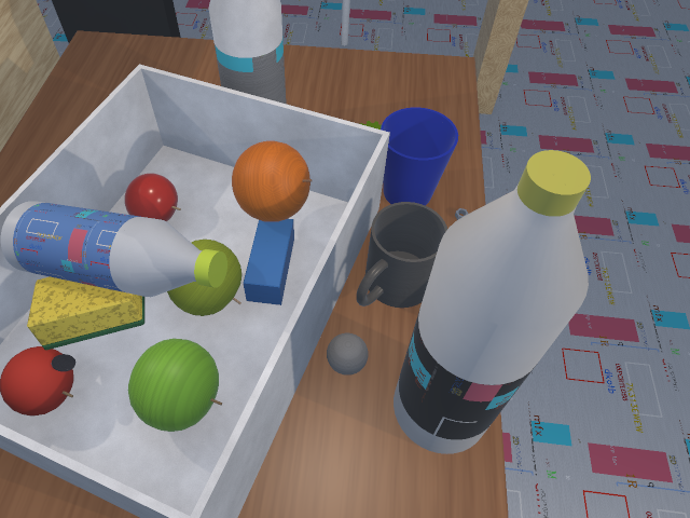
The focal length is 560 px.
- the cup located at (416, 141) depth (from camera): 665 millimeters
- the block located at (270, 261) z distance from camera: 571 millimeters
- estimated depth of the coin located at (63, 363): 479 millimeters
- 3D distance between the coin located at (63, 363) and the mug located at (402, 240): 358 millimeters
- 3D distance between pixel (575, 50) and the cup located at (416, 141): 1890 millimeters
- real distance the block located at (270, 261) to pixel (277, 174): 91 millimeters
